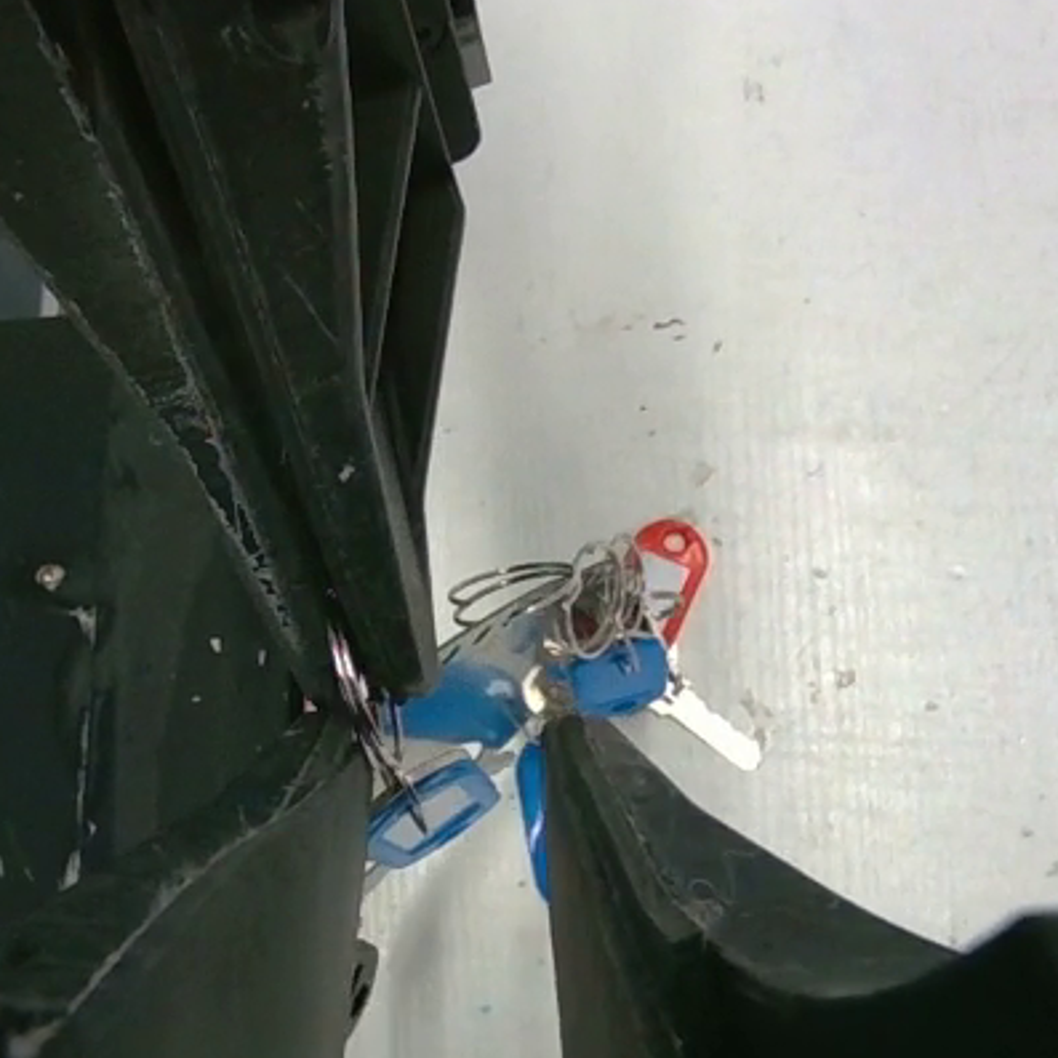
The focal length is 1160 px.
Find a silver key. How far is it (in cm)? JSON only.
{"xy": [728, 742], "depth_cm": 31.3}
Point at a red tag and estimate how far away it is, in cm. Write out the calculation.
Position in the image: (675, 550)
Endpoints: (666, 518), (687, 617)
Size in the image = √((687 - 666)² + (617 - 518)²) = 101 px
True size ≈ 2.9 cm
Depth = focal length · true size / size in the image = 1160 · 2.9 / 101 = 33.3 cm
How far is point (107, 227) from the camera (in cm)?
11.8
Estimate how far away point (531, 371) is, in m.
0.350
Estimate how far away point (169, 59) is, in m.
0.111
